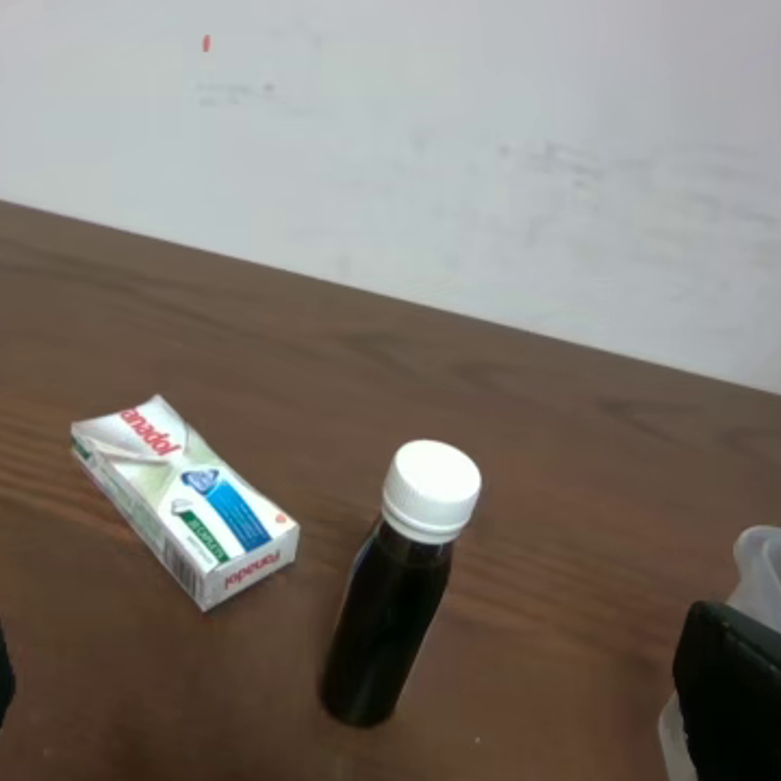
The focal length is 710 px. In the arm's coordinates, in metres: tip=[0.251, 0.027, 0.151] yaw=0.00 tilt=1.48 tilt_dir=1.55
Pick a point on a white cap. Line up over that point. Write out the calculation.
White cap: at (434, 476)
Where the gripper would land: below the image
Error right in the image: about 0.047 m
Error up in the image: about 0.112 m
Image right, in the arm's axes = (cos(yaw), sin(yaw)) = (cos(0.00), sin(0.00)) = (1.000, 0.000)
Image up, in the arm's axes = (-sin(yaw), cos(yaw)) = (0.000, 1.000)
Move = error right * image right + error up * image up = 0.047 * (1.000, 0.000) + 0.112 * (0.000, 1.000) = (0.047, 0.112) m
New position = tip + move = (0.251, 0.027) + (0.047, 0.112) = (0.298, 0.139) m
Length of the move = sqrt(0.047^2 + 0.112^2) = 0.121 m
Lined up to begin with (within 0.02 m)? 0.121 >= 0.02, so no
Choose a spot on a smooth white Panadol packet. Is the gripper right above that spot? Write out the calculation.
Smooth white Panadol packet: at (218, 532)
Where the gripper would land: below the image
Error right in the image: about -0.017 m
Error up in the image: about 0.157 m
Image right, in the arm's axes = (cos(yaw), sin(yaw)) = (cos(0.00), sin(0.00)) = (1.000, 0.000)
Image up, in the arm's axes = (-sin(yaw), cos(yaw)) = (0.000, 1.000)
Move = error right * image right + error up * image up = -0.017 * (1.000, 0.000) + 0.157 * (0.000, 1.000) = (-0.017, 0.157) m
New position = tip + move = (0.251, 0.027) + (-0.017, 0.157) = (0.234, 0.184) m
Length of the move = sqrt((-0.017)^2 + 0.157^2) = 0.158 m
Lined up (within 0.02 m)? 0.158 >= 0.02, so no
